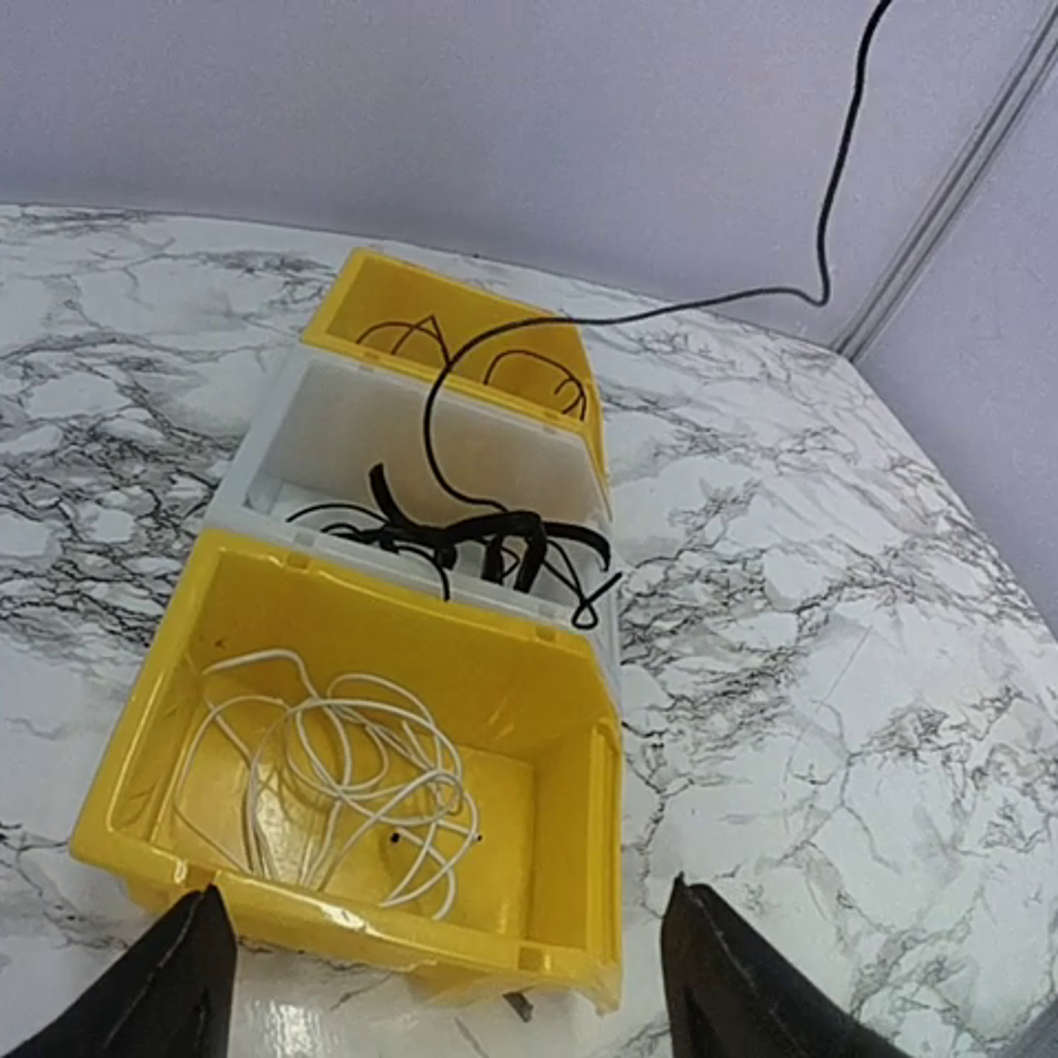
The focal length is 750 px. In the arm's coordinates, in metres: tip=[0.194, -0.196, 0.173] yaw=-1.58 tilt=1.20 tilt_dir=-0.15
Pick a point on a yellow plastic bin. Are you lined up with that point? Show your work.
Yellow plastic bin: pixel (512, 688)
Spot straight below the gripper: (285, 1026)
Gap right in the image ≈ 0.066 m
Gap up in the image ≈ 0.120 m
Image right, in the arm's axes = (cos(yaw), sin(yaw)) = (cos(-1.58), sin(-1.58)) = (-0.009, -1.000)
Image up, in the arm's axes = (-sin(yaw), cos(yaw)) = (1.000, -0.009)
Move = gap right × image right + gap up × image up = 0.066 × (-0.009, -1.000) + 0.120 × (1.000, -0.009) = (0.119, -0.067) m
New position = tip + move = (0.194, -0.196) + (0.119, -0.067) = (0.313, -0.263) m
Distance to move = √(0.119² + (-0.067)²) = 0.137 m
Lined up (within 0.02 m)? 0.137 ≥ 0.02, so no
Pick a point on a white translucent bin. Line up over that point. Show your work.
White translucent bin: pixel (336, 417)
Spot straight below the gripper: (285, 1026)
Gap right in the image ≈ -0.011 m, ignoring height (the point only appears right of the landing spot because of the viewpoint)
Gap up in the image ≈ 0.249 m
Image right, in the arm's axes = (cos(yaw), sin(yaw)) = (cos(-1.58), sin(-1.58)) = (-0.009, -1.000)
Image up, in the arm's axes = (-sin(yaw), cos(yaw)) = (1.000, -0.009)
Move = gap right × image right + gap up × image up = -0.011 × (-0.009, -1.000) + 0.249 × (1.000, -0.009) = (0.249, 0.009) m
New position = tip + move = (0.194, -0.196) + (0.249, 0.009) = (0.443, -0.187) m
Distance to move = √(0.249² + 0.009²) = 0.249 m
Lined up before moving (within 0.02 m)? 0.249 ≥ 0.02, so no
